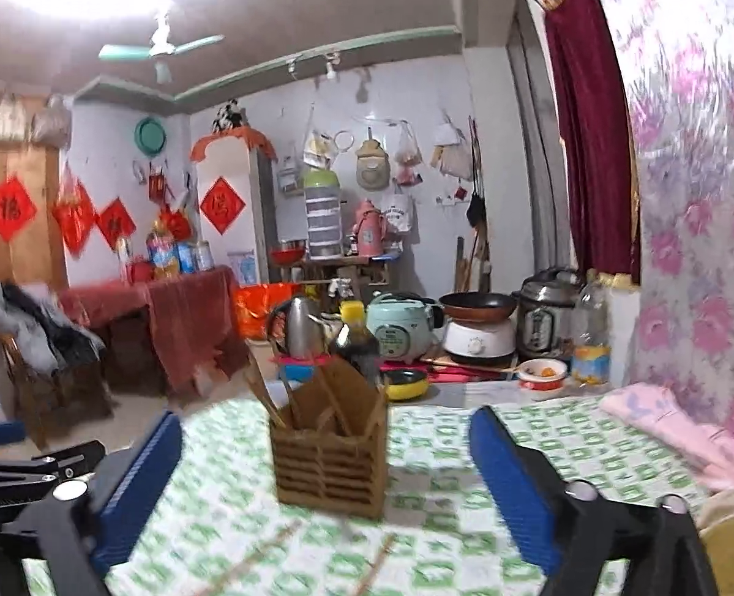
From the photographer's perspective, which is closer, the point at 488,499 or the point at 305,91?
the point at 488,499

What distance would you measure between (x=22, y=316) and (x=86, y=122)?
1.61 meters

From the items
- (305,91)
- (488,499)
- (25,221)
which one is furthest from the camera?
(305,91)

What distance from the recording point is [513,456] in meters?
0.09

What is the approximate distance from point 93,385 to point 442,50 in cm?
337.6

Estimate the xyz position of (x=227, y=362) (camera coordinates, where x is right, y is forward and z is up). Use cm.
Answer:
(-95.2, 243.4, -44.3)

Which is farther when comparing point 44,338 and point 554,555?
point 44,338

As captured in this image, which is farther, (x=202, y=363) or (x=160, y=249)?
(x=202, y=363)

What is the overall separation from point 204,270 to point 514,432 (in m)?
2.06

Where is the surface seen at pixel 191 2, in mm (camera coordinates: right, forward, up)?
(-862, 1364, 1584)

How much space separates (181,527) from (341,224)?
2379mm

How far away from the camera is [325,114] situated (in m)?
2.68

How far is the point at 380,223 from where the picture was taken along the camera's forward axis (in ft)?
7.94

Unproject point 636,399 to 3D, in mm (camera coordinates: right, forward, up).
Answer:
(533, 577, -189)

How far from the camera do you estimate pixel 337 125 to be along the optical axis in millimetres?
2678

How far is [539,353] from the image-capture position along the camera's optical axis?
1.03 meters

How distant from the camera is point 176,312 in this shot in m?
1.85

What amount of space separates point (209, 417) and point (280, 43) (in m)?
2.38

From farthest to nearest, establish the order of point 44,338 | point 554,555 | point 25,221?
1. point 25,221
2. point 44,338
3. point 554,555

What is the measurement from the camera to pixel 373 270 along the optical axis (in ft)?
8.12

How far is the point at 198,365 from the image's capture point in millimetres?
2079

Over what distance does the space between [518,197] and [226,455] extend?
2306 mm

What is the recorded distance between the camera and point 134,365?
2.40 m
